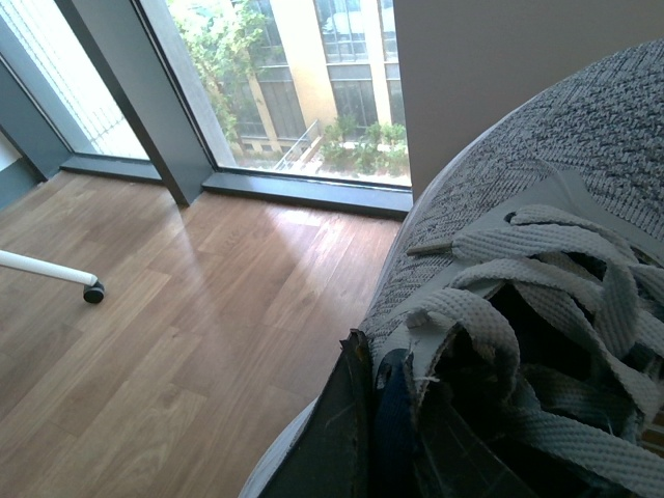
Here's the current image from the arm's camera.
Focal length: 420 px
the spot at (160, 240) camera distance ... 1.335 metres
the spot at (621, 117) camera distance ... 0.112 metres
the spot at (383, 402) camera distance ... 0.073 metres
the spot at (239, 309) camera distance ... 1.037 metres
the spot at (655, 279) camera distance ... 0.085 metres
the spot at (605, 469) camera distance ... 0.072 metres
